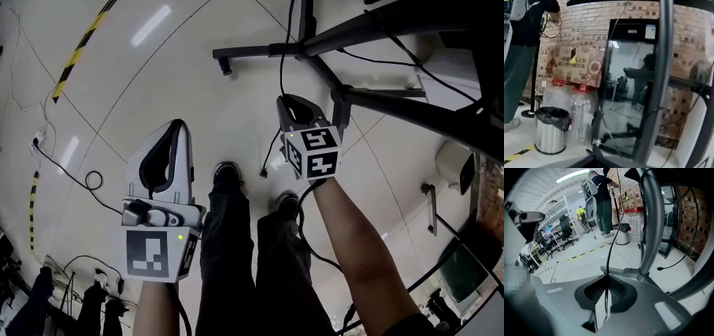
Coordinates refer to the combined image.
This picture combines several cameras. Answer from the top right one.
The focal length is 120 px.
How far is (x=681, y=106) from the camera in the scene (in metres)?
1.031

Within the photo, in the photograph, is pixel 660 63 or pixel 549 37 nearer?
pixel 660 63

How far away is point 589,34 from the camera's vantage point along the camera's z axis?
4.250ft

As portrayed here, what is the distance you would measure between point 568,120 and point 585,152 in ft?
0.960

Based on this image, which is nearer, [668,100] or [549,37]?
[668,100]

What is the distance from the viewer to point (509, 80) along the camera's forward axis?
688 millimetres

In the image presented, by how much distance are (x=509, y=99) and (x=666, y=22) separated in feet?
3.484

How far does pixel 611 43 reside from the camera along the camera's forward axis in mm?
830

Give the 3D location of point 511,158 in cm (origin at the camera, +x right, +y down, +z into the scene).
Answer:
(-58.0, 44.4, 46.9)

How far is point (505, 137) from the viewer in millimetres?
624

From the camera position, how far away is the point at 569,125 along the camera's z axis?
784mm

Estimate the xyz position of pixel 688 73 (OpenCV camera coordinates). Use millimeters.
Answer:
(732, -110, 1026)

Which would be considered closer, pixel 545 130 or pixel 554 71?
pixel 545 130

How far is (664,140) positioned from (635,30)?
3.319 feet

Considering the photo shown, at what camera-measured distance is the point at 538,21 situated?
0.770 m

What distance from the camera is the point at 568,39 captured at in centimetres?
137.6

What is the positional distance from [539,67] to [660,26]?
166.7cm
